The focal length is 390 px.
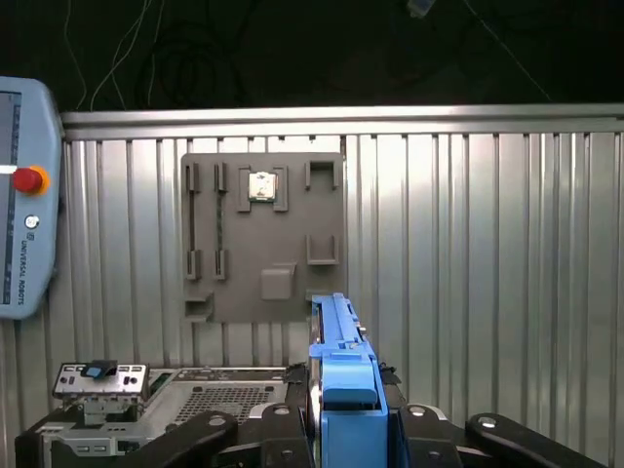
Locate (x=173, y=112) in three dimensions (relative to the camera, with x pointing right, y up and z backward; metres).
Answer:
(-0.178, 0.162, -0.493)

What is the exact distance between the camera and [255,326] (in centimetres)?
50.7

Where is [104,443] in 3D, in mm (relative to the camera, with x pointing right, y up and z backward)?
(-183, -180, -337)

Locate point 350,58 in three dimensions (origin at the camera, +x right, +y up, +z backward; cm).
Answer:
(13.0, 60.7, -128.8)

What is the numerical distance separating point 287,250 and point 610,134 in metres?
0.445

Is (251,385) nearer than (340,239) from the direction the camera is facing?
Yes

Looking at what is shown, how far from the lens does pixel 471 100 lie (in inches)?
51.15

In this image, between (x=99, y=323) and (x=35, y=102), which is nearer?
(x=35, y=102)

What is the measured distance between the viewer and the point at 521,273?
1.643ft

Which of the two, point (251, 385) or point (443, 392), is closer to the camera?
point (251, 385)

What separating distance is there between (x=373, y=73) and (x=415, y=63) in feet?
0.475

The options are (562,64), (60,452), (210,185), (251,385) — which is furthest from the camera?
(562,64)

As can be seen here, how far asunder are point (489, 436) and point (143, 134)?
50.9cm

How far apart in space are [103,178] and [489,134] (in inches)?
19.78

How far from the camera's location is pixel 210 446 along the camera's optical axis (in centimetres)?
9.6

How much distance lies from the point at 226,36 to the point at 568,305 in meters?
1.268

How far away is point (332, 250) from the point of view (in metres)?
0.490

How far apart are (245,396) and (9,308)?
31.7 centimetres

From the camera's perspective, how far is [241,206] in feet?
1.577

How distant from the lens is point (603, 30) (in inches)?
50.78

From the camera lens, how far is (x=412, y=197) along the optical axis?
497 millimetres

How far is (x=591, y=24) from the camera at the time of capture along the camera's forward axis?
128.8 centimetres

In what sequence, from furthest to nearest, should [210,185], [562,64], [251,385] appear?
1. [562,64]
2. [210,185]
3. [251,385]
